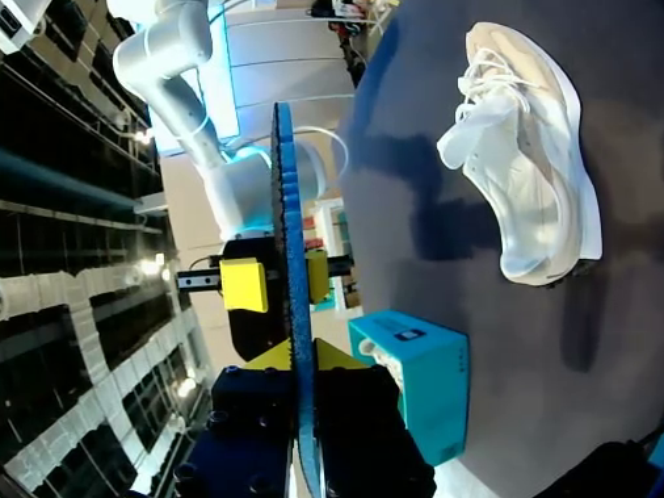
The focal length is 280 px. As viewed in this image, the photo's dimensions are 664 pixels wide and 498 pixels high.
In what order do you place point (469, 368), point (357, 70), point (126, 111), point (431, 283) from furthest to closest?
point (126, 111) > point (357, 70) > point (431, 283) > point (469, 368)

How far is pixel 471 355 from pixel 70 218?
6.056 meters

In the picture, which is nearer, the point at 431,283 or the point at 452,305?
the point at 452,305

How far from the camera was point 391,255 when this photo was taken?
2.418ft

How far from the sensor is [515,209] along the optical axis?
237mm

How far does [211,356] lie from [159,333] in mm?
5229

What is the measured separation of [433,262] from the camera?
1.770 feet

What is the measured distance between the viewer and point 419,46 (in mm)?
387

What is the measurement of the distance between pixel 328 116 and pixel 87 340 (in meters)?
5.623

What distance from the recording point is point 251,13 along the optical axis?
203.6 centimetres

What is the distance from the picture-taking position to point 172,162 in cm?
192.6

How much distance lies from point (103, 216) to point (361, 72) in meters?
6.089

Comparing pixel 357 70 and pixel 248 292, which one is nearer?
pixel 248 292

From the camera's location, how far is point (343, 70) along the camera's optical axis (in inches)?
90.29

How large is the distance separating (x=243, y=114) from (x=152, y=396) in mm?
7244

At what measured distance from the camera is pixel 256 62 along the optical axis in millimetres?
2069

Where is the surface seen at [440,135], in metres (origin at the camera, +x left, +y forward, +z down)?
(-0.191, 0.426, -0.191)

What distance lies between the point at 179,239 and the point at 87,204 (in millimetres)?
4359

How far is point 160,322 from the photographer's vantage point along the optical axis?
6.523 meters

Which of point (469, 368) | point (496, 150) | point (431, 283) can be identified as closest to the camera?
point (496, 150)

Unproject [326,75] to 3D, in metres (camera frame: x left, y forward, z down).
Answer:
(0.023, 2.257, -1.629)

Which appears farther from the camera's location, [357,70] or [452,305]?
[357,70]

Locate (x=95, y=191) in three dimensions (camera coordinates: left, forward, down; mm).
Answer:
(4763, 4009, -1115)
